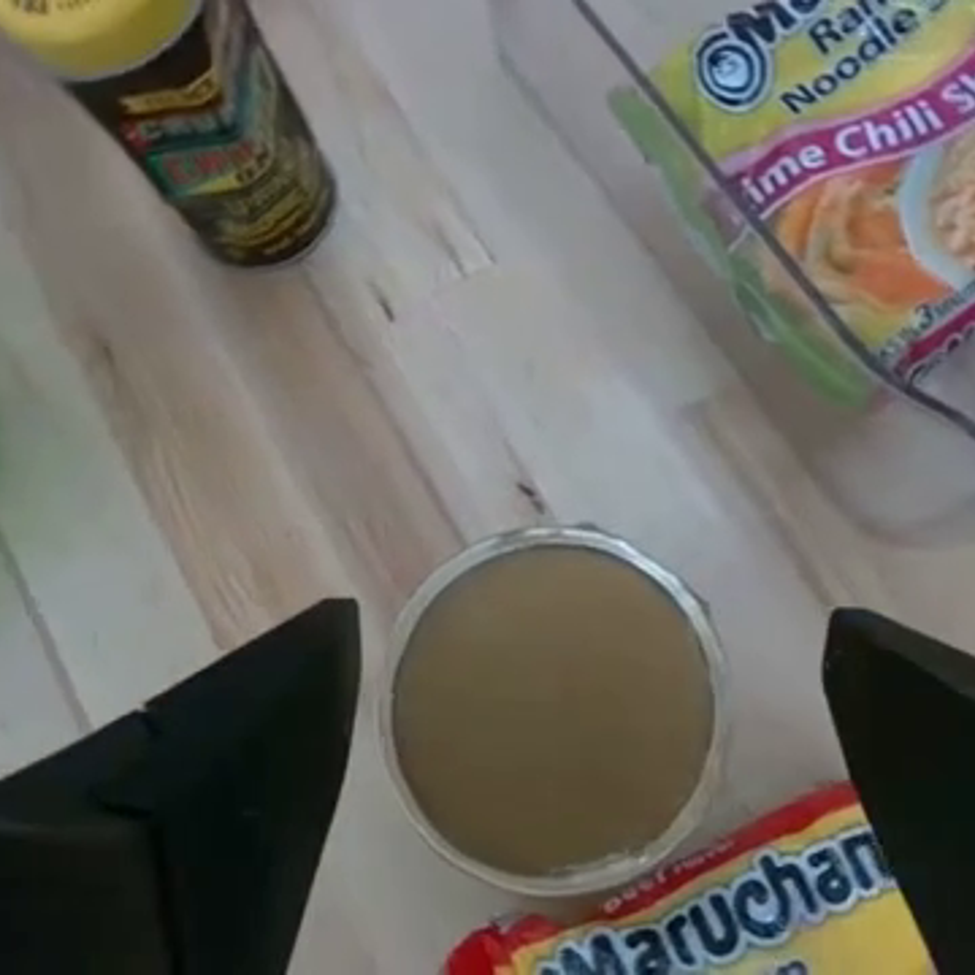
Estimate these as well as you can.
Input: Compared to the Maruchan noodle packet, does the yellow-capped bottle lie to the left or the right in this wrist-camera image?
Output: left
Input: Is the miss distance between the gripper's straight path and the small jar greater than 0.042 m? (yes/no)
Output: no
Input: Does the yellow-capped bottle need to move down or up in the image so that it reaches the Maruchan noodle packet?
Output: down
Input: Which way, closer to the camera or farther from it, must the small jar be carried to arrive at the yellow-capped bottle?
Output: farther
